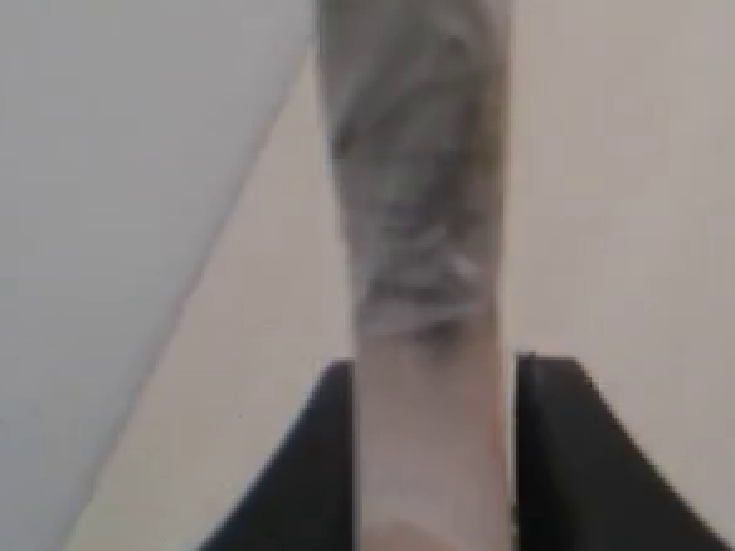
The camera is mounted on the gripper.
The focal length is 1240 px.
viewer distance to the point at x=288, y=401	37 cm
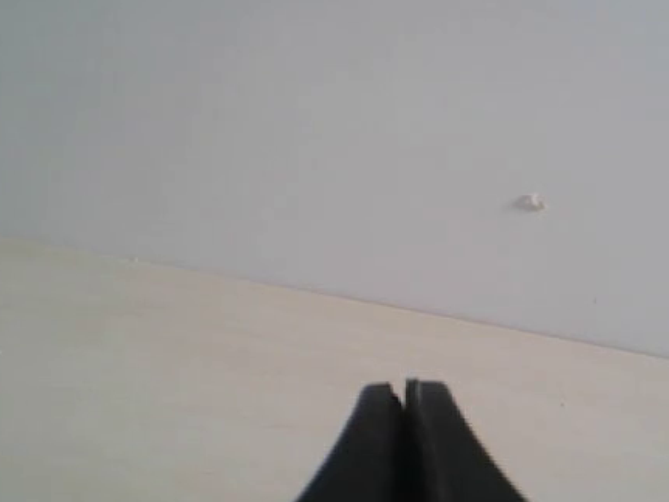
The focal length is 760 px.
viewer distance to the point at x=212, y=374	55 cm
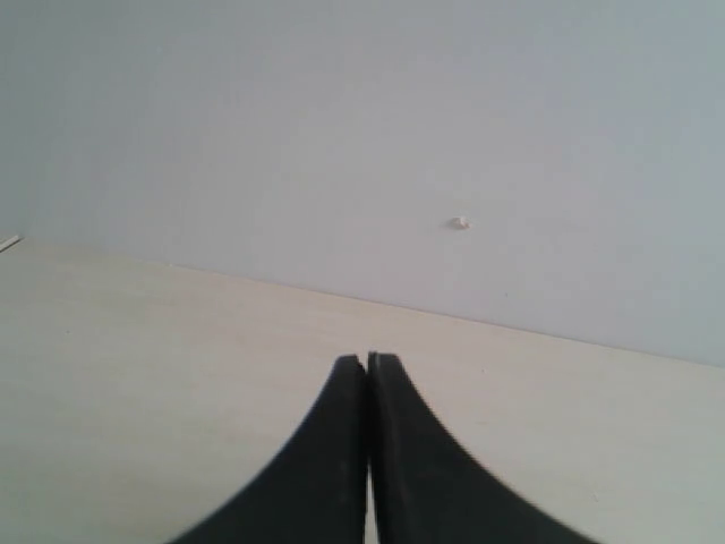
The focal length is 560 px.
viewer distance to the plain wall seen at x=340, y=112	60 cm
